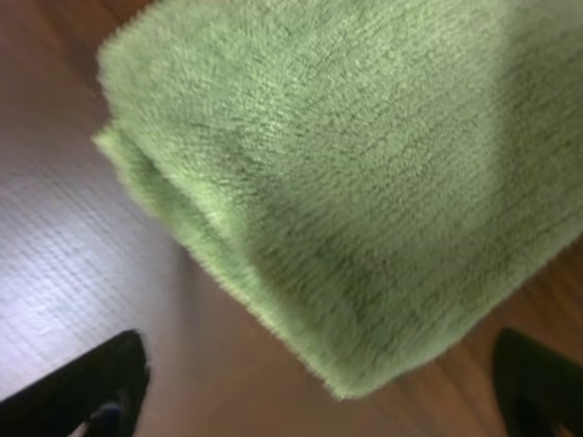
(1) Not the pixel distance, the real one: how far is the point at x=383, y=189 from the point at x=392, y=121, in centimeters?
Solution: Looks like 2 centimeters.
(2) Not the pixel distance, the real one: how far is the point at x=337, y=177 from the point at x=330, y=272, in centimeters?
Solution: Looks like 3 centimeters.
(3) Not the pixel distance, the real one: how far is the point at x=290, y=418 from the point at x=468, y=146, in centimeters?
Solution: Looks like 13 centimeters.
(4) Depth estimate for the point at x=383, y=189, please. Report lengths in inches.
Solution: Around 5 inches.
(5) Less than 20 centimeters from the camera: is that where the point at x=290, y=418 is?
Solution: Yes.
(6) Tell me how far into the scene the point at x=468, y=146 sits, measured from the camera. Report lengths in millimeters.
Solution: Its depth is about 128 millimeters.
